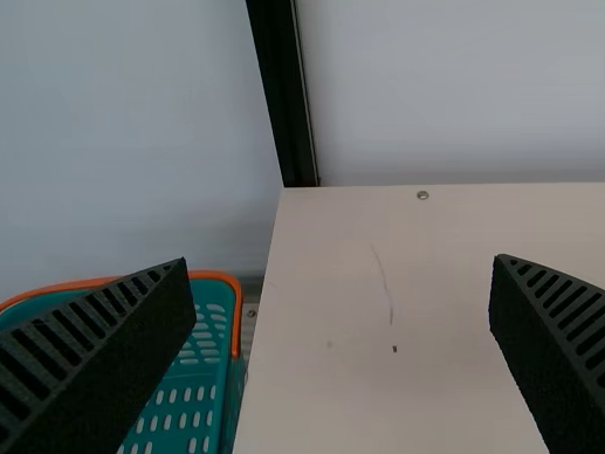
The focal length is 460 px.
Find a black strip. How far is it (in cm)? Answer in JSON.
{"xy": [273, 18], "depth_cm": 41.4}
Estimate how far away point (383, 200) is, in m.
0.533
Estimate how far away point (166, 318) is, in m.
0.114
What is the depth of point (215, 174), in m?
0.592
